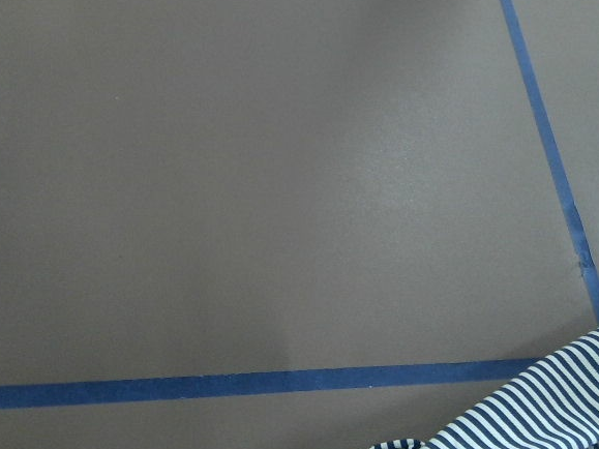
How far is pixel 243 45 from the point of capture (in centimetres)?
30.9

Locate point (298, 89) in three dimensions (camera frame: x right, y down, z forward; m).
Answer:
(-0.001, -0.085, 0.302)

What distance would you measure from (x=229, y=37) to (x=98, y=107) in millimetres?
94

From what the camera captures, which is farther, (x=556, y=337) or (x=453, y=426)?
(x=556, y=337)

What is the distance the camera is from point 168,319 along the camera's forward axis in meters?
0.240

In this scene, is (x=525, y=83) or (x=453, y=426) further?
(x=525, y=83)

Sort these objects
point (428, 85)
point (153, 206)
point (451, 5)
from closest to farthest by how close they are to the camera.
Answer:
point (153, 206) < point (428, 85) < point (451, 5)

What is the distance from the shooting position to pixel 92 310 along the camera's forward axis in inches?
9.30

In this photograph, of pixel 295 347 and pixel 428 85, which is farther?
pixel 428 85

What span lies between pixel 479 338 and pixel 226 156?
0.566 feet

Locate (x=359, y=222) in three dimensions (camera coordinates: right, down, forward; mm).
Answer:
(34, -1, 274)

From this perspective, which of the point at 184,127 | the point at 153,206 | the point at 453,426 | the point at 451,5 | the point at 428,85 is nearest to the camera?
the point at 453,426

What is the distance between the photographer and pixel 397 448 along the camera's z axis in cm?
22.7

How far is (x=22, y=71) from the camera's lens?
279 mm

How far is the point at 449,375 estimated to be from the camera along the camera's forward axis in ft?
0.817

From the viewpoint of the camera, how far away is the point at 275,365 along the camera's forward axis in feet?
0.783

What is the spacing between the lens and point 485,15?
0.349 m

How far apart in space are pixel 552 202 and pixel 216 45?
0.233 m

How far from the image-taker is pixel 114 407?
22.2 centimetres

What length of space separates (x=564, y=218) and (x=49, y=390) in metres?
0.297

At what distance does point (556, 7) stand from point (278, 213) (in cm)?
27.7

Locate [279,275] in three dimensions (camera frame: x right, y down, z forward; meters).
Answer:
(-0.010, 0.027, 0.256)

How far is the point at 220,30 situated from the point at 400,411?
0.822ft
